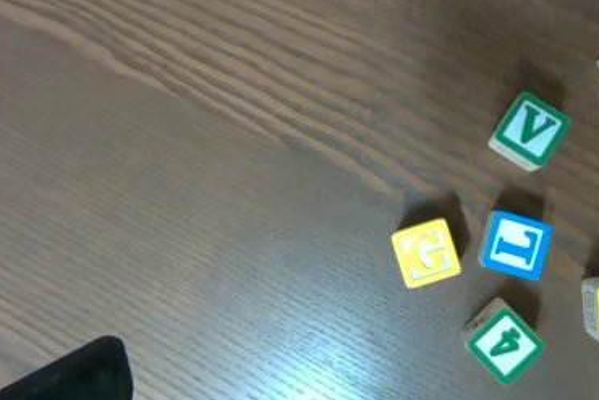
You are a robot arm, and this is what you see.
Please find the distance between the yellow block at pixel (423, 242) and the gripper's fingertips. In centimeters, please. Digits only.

18.2

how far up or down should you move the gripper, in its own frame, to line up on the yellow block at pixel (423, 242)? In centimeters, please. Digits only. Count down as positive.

7.7

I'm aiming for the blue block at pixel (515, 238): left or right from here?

right

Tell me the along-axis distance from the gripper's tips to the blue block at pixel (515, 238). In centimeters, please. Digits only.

16.1

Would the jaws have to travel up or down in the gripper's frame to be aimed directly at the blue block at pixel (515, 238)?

down

